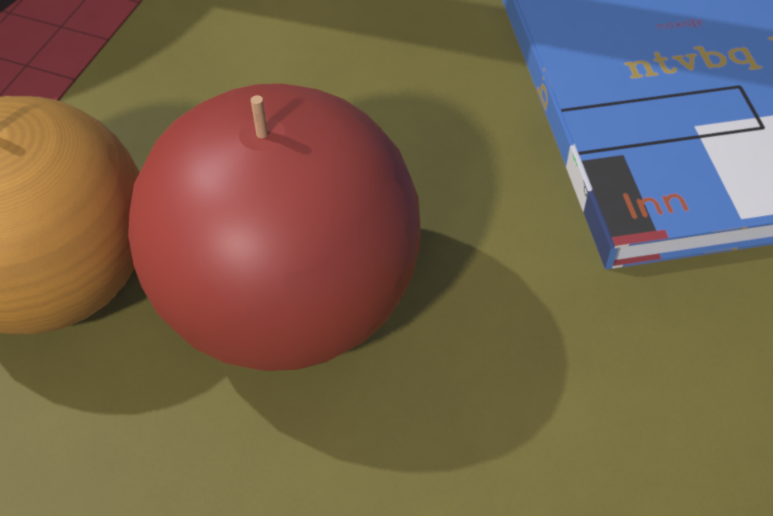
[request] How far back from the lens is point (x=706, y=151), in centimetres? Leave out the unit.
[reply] 28.2
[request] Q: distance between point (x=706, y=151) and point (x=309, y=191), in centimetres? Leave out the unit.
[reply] 13.2
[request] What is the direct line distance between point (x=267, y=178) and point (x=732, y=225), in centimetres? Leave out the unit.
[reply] 13.2
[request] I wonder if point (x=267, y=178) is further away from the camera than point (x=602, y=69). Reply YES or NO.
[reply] NO
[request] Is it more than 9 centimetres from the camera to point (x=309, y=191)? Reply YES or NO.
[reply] YES
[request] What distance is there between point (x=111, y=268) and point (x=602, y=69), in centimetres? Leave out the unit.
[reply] 16.0
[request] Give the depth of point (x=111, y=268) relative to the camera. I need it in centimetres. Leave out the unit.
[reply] 23.8
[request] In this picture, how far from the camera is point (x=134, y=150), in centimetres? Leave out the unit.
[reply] 29.9
